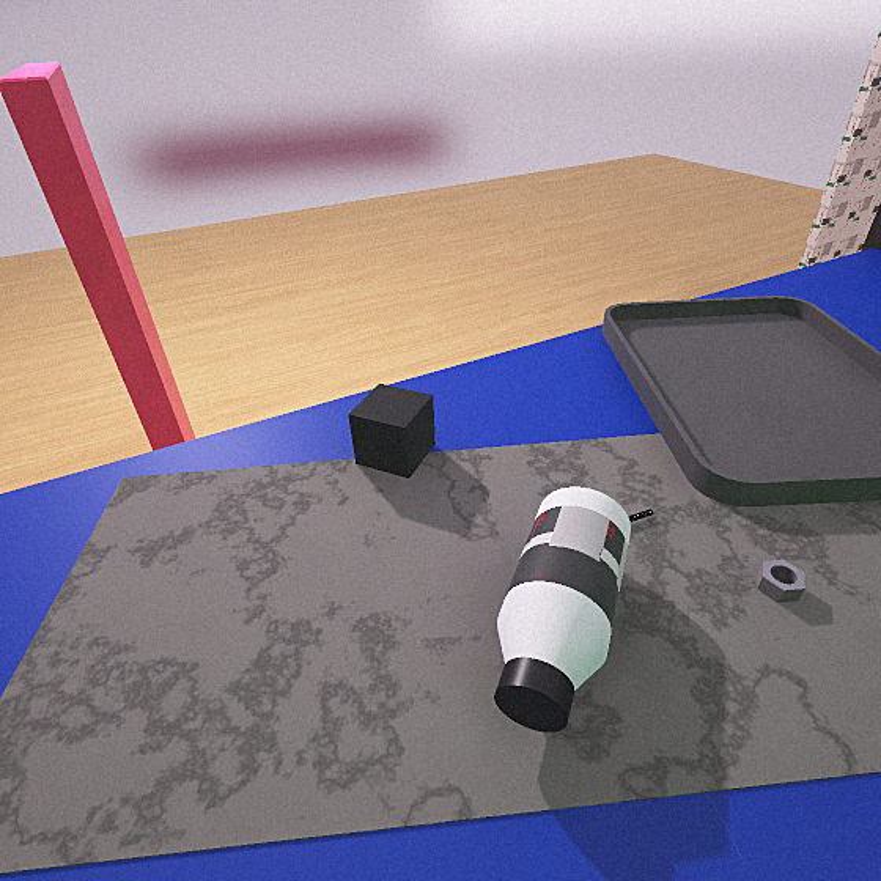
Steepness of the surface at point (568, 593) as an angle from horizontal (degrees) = 10
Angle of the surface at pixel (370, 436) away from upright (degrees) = 0
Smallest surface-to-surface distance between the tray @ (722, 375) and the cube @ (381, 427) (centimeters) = 16.3
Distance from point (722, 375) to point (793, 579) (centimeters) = 21.8
